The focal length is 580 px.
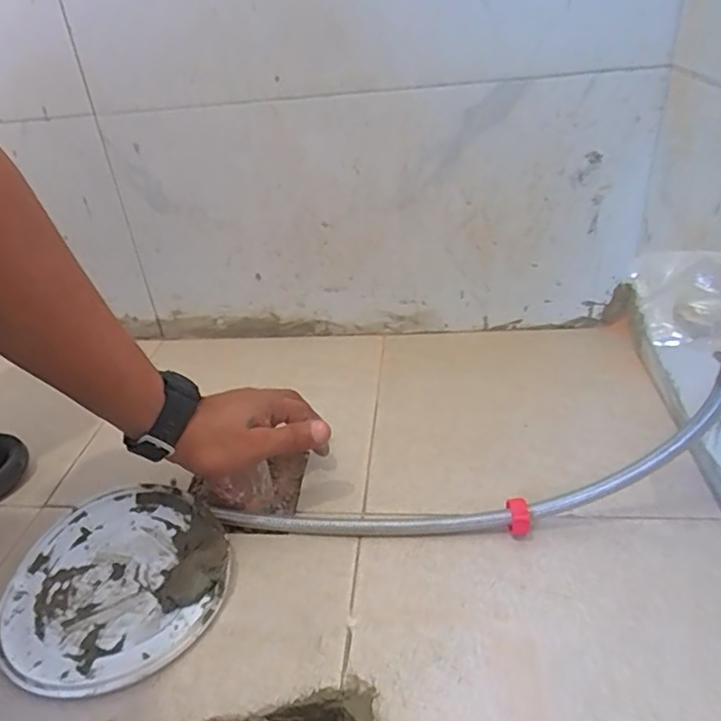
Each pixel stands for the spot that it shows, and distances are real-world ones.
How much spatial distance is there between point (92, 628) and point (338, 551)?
0.19 meters

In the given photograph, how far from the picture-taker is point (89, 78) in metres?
0.64

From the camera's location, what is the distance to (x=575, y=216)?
65.2 cm

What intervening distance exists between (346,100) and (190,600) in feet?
1.67

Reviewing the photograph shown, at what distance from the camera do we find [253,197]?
688 millimetres

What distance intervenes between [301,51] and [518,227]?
0.30 meters

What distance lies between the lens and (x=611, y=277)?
674 millimetres

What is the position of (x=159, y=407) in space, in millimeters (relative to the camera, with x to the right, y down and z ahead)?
(-150, 35, 427)

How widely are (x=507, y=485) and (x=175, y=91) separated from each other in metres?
0.54

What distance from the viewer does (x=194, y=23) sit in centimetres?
61.0

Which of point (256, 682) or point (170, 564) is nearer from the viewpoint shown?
point (256, 682)

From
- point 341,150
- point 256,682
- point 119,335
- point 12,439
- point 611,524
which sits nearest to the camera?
point 256,682

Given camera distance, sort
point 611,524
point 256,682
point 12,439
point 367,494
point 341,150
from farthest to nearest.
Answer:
point 341,150 → point 12,439 → point 367,494 → point 611,524 → point 256,682

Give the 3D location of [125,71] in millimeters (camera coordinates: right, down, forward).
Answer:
(-258, -317, 636)

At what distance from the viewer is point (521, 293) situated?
2.292 ft

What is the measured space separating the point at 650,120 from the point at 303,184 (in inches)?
14.17

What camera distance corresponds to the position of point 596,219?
65.2 centimetres

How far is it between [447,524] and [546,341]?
0.32 meters

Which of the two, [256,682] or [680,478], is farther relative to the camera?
[680,478]

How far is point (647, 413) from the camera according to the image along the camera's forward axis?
22.17 inches

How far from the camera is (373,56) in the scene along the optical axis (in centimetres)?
61.6

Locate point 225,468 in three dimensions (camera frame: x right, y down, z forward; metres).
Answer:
(-0.104, 0.083, 0.439)
